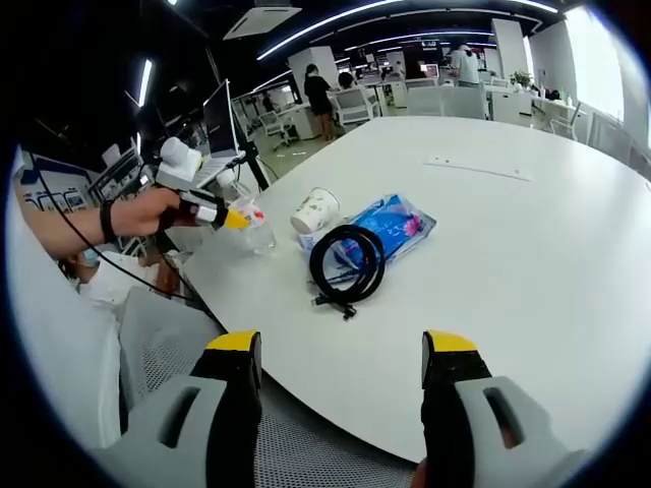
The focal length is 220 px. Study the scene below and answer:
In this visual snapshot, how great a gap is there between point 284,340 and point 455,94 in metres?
1.29

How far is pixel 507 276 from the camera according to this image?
227 mm

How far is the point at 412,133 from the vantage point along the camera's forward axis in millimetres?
742

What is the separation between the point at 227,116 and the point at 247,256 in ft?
1.43

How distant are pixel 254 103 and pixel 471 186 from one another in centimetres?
584.9

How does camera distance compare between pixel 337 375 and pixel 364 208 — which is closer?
pixel 337 375

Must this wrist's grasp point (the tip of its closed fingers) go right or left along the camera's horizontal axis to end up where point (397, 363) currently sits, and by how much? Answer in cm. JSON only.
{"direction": "right", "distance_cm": 5.7}

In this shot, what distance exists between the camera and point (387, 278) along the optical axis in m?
0.29

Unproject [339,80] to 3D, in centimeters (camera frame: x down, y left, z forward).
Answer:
(-214.6, -5.2, 237.1)

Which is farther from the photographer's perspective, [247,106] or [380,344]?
[247,106]

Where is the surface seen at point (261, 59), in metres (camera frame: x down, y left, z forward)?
(-4.600, 1.893, 3.868)

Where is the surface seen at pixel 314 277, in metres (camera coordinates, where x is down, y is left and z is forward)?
(0.055, 0.029, 0.297)

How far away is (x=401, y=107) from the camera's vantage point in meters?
4.68

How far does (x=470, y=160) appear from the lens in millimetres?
481

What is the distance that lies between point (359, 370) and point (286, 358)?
96 millimetres

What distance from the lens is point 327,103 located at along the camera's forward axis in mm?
3165

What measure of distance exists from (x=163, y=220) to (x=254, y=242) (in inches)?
7.05

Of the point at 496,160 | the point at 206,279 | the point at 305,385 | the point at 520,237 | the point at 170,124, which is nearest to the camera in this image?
the point at 305,385

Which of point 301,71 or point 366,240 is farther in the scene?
point 301,71

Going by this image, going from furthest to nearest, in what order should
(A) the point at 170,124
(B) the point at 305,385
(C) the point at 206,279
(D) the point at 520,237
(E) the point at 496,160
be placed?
(A) the point at 170,124, (E) the point at 496,160, (C) the point at 206,279, (D) the point at 520,237, (B) the point at 305,385

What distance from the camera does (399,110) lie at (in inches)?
177.19

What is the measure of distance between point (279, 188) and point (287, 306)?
17.53 inches

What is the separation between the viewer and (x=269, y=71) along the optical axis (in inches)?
164.08

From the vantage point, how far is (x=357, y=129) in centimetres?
97.7

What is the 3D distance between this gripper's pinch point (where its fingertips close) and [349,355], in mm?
129

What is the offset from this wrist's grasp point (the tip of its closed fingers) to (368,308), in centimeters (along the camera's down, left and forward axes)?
(3.7, -3.2, 14.0)

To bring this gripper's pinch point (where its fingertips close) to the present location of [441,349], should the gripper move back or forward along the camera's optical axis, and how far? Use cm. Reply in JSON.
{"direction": "back", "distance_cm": 4.8}
